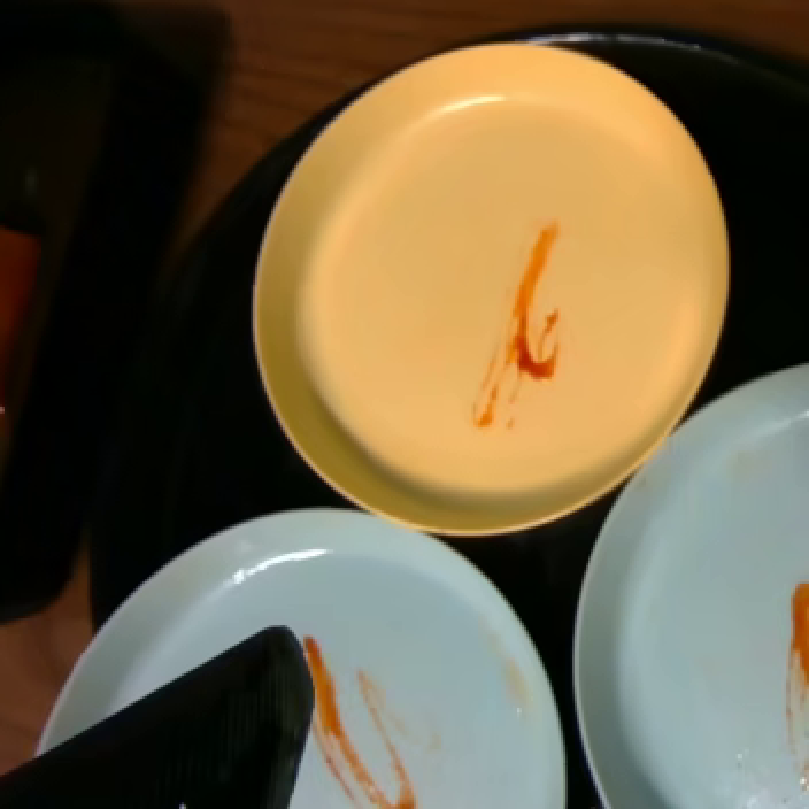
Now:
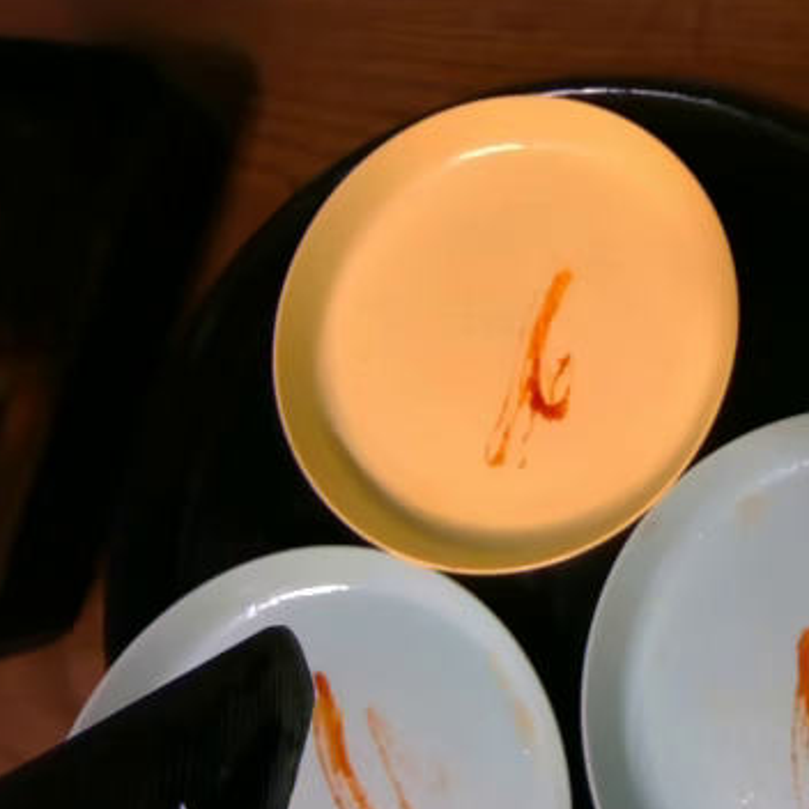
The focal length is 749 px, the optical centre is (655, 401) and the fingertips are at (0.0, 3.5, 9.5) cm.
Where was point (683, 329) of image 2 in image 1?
[672, 284]
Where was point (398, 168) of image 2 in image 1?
[377, 121]
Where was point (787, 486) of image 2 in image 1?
[779, 440]
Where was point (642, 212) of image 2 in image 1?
[629, 164]
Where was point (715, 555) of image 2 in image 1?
[708, 511]
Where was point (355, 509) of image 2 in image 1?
[341, 471]
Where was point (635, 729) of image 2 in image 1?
[629, 687]
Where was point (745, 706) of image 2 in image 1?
[739, 662]
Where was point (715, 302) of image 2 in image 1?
[705, 254]
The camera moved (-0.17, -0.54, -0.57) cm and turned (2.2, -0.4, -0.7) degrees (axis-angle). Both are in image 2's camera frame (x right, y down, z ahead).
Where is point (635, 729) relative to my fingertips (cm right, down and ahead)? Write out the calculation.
Same point in image 1: (629, 687)
Lens distortion: small
Without the rotation = (629, 687) rotated by (-2.2, 0.4, 0.7) degrees = (630, 720)
Parallax in y = 720 - 729 = -9 px, too small to triangulate
Depth: about 24.8 cm
Right of the camera = (x - centre x) * depth / focal length = (635 - 655) * 24.8 / 749 = -0.7 cm
Down from the camera = (y - centre y) * depth / focal length = (729 - 401) * 24.8 / 749 = 10.9 cm
From the fingertips = (right, down, depth) - fingertips = (-0.7, 10.9, 24.8) - (0.0, 3.5, 9.5) = (-0.7, 7.4, 15.3) cm
Would closing now pinch that exact spot? no
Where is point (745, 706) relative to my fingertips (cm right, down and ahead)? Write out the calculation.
Same point in image 1: (739, 662)
Lens distortion: small
Without the rotation = (739, 662) rotated by (-2.2, 0.4, 0.7) degrees = (742, 696)
Parallax in y = 696 - 706 = -10 px
Pixels from centre = 696 - 401 = 295 px
Depth = (focal length * move down - pixels from centre * move ahead) / parallax = (749 * (-0.54) - 295 * (-0.57)) / (-10) = (-404.46 - (-168.15)) / (-10) = -236.31 / (-10) = 23.6 cm
Right of the camera = (x - centre x) * depth / focal length = (745 - 655) * 23.6 / 749 = 2.8 cm
Down from the camera = (y - centre y) * depth / focal length = (706 - 401) * 23.6 / 749 = 9.6 cm
From the fingertips = (right, down, depth) - fingertips = (2.8, 9.6, 23.6) - (0.0, 3.5, 9.5) = (2.8, 6.1, 14.1) cm
Would closing now pinch that exact spot? no
